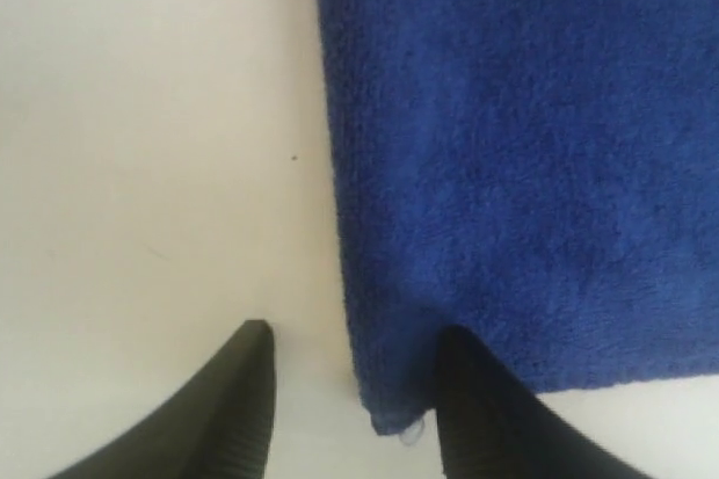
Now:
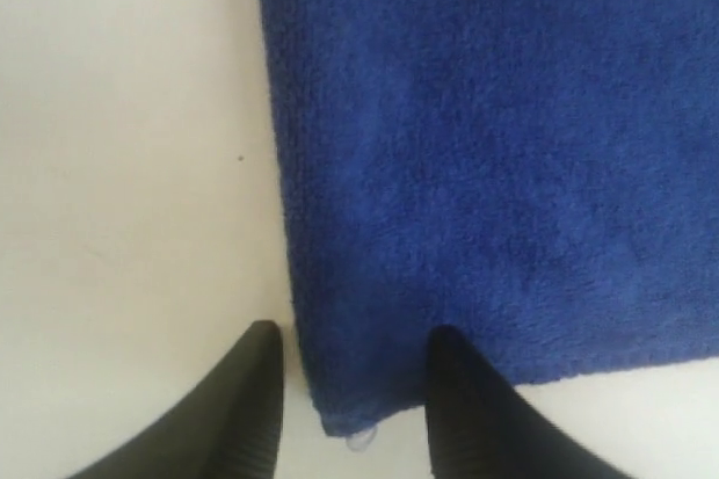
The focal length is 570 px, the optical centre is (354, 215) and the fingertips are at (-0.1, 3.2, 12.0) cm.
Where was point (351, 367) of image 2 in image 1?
[404, 367]
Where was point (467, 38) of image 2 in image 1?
[527, 34]
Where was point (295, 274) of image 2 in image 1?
[348, 275]
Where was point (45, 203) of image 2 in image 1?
[103, 200]
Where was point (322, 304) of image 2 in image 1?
[376, 305]
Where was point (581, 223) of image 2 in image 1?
[642, 225]
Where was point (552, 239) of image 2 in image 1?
[612, 241]
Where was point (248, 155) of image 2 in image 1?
[302, 155]
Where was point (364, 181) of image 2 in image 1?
[419, 180]
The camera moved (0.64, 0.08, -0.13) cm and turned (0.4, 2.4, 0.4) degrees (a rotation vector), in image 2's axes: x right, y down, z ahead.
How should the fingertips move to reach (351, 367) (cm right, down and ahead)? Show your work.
Match in image 1: (404, 367)
Lens distortion: small
Corrected for the turn = (404, 367) rotated by (-0.4, -2.4, -0.4) degrees = (381, 371)
Disparity in x = 381 − 351 = 30 px
Pixels from centre = 381 − 354 = 27 px
Depth = (focal length × move right − pixels from centre × move ahead) ÷ disparity = (570 × 0.64 − 27 × (-0.13)) ÷ 30 = (364.8 − (-3.51)) ÷ 30 = 368.31 ÷ 30 = 12.3 cm
Right of the camera = (x − centre x) × depth ÷ focal length = (351 − 354) × 12.3 ÷ 570 = -0.1 cm
Down from the camera = (y − centre y) × depth ÷ focal length = (367 − 215) × 12.3 ÷ 570 = 3.3 cm
Offset = (right, down, depth) − fingertips = (-0.1, 3.3, 12.3) − (-0.1, 3.2, 12.0) = (0.0, 0.1, 0.3) cm
If I closed now, would that point be between the fingertips? yes
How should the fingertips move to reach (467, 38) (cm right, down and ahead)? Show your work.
Match in image 1: (527, 34)
Lens distortion: small
Corrected for the turn = (527, 34) rotated by (-0.4, -2.4, -0.4) degrees = (500, 39)
Disparity in x = 500 − 467 = 33 px
Pixels from centre = 500 − 354 = 146 px
Depth = (focal length × move right − pixels from centre × move ahead) ÷ disparity = (570 × 0.64 − 146 × (-0.13)) ÷ 33 = (364.8 − (-18.98)) ÷ 33 = 383.78 ÷ 33 = 11.6 cm
Right of the camera = (x − centre x) × depth ÷ focal length = (467 − 354) × 11.6 ÷ 570 = 2.3 cm
Down from the camera = (y − centre y) × depth ÷ focal length = (38 − 215) × 11.6 ÷ 570 = -3.6 cm
Offset = (right, down, depth) − fingertips = (2.3, -3.6, 11.6) − (-0.1, 3.2, 12.0) = (2.4, -6.8, -0.4) cm
If I closed now, would that point be between the fingertips? no
